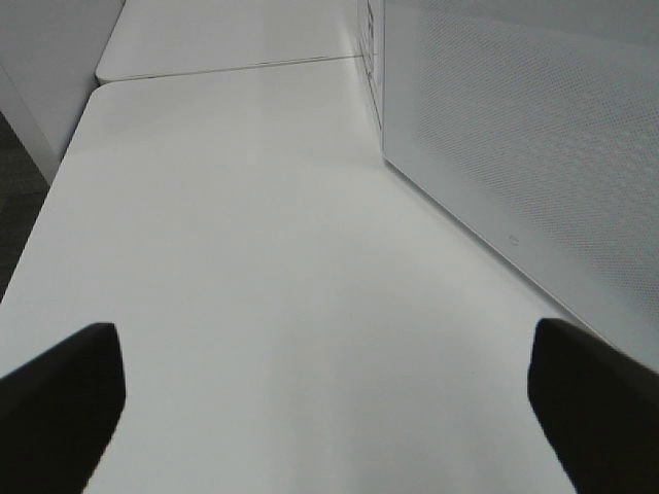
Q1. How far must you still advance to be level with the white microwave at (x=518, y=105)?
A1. 24.3 cm more.

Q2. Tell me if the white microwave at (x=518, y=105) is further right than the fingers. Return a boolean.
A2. True

